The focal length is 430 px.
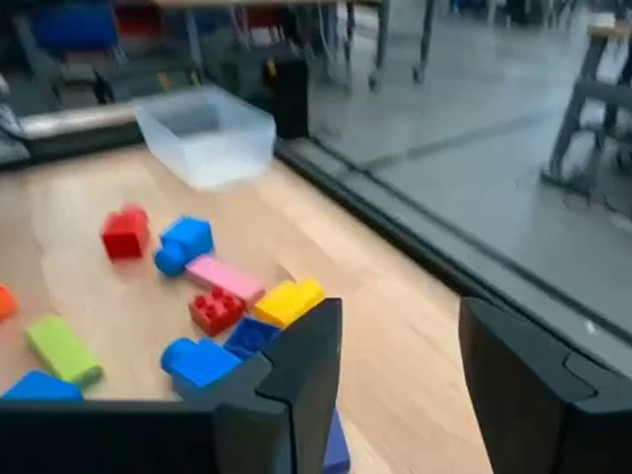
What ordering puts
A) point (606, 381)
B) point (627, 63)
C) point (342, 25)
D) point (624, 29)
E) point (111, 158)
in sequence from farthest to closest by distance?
point (342, 25), point (627, 63), point (624, 29), point (111, 158), point (606, 381)

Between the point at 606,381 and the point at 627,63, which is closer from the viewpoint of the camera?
the point at 606,381

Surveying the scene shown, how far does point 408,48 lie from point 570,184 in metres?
2.545

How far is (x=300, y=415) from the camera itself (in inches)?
2.57

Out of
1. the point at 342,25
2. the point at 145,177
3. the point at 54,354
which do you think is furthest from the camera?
the point at 342,25

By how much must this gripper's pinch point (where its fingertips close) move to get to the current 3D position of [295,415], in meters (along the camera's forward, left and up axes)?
(-0.045, 0.025, -0.007)

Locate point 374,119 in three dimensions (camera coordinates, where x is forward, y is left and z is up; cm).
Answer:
(308.4, -43.1, 85.6)

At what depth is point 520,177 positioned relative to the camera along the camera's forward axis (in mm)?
2376

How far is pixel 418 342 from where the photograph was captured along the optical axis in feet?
1.130

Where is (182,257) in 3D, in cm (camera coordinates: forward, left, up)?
(40.8, 12.2, -1.9)

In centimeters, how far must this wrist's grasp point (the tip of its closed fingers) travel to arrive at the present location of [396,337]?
25.6

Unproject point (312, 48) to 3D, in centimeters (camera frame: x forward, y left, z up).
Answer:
(382.5, 2.1, 168.2)

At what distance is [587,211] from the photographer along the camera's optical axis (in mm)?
2090

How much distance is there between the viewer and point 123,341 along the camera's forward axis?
35.4 centimetres

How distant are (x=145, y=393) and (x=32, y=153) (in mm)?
437

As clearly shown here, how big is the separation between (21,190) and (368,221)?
42.0cm

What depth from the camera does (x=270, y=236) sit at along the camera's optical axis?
46.9 centimetres

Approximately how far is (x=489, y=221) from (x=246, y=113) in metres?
1.678

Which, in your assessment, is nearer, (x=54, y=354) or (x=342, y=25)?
(x=54, y=354)

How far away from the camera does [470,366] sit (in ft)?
0.299

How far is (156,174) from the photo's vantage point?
1.915 ft

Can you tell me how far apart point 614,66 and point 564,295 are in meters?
1.571

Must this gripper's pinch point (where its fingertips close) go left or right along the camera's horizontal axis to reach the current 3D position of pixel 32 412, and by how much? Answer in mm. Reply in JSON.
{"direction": "left", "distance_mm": 46}

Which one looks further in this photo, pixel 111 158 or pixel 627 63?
pixel 627 63

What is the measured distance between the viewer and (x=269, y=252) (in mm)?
447

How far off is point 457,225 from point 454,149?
906 millimetres

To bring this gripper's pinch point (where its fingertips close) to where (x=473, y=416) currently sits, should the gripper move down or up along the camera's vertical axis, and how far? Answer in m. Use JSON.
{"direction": "down", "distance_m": 0.107}
